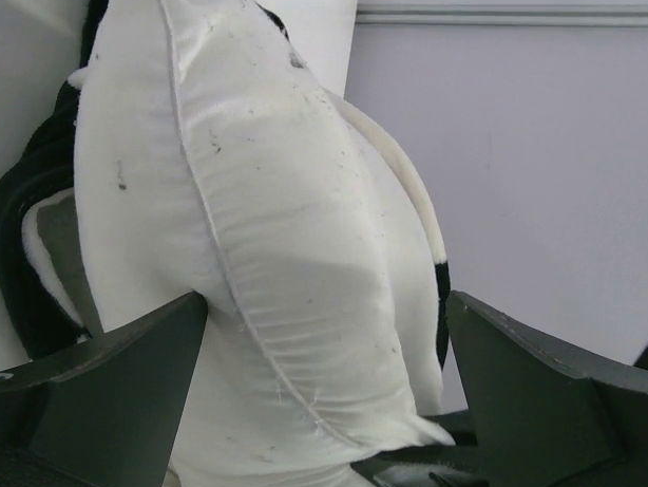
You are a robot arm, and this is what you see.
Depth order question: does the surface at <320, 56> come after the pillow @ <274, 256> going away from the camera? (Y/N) Y
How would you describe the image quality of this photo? Slightly soft and grainy, with muted colours.
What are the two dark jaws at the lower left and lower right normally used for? They are normally used for gripping and picking up objects.
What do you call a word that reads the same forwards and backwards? A word that reads the same in both directions is called a palindrome.
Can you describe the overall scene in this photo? A soft, pale, cushion-like fabric item with a raised seam and some dark specks fills the middle of the view. Black fabric with pale edging shows on the left, and a plain pale grey surface is on the right. Two dark gripper jaws reach in from the lower corners.
